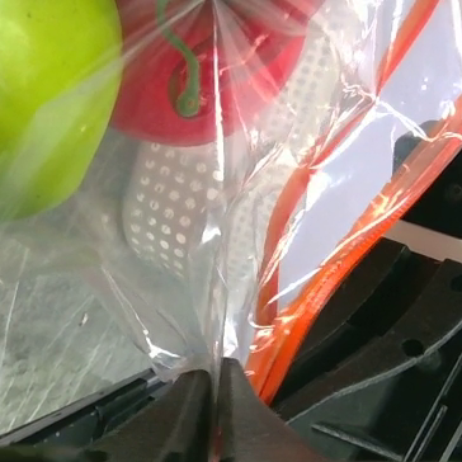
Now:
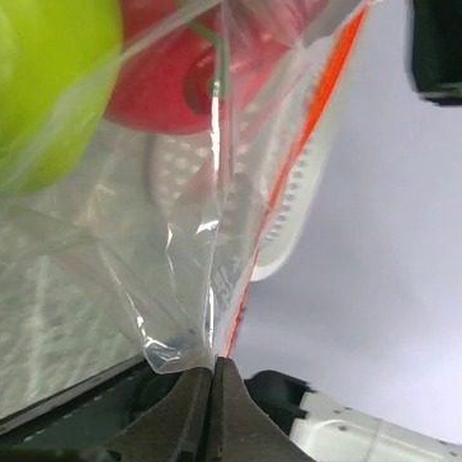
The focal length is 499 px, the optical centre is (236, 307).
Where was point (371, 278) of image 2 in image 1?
hidden
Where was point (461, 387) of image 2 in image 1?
hidden
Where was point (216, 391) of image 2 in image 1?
on the gripper
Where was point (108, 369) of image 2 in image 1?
[71, 405]
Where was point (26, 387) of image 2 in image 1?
out of view
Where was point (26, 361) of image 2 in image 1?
out of view
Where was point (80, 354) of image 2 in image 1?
[44, 389]
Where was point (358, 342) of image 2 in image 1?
hidden
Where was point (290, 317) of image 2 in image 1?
hidden
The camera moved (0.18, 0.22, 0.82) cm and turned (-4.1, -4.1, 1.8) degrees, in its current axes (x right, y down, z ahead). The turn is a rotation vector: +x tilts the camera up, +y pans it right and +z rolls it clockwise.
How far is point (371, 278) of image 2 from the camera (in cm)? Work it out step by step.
Same point in image 1: hidden, so can't triangulate
Depth by eye: about 77.7 cm
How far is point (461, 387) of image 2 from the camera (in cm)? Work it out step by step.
Same point in image 1: hidden, so can't triangulate
Depth by eye: about 76.8 cm
